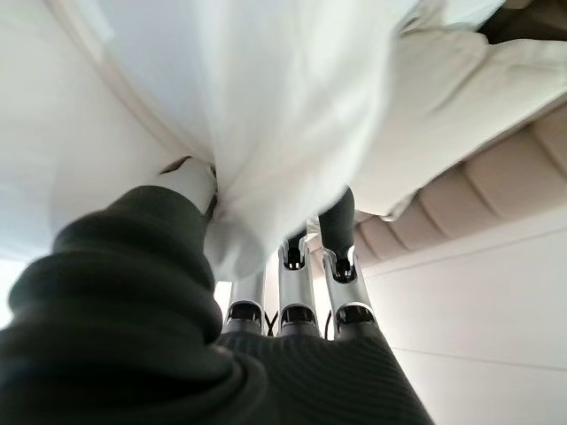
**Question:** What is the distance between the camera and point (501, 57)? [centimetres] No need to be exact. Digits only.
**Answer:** 40

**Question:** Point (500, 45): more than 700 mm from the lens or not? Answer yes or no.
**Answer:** no

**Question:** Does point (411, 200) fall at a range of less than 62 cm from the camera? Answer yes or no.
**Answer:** no

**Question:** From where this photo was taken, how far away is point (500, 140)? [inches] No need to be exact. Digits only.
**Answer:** 22

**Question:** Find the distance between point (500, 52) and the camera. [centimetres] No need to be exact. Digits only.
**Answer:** 40

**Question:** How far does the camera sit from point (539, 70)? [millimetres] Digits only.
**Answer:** 406

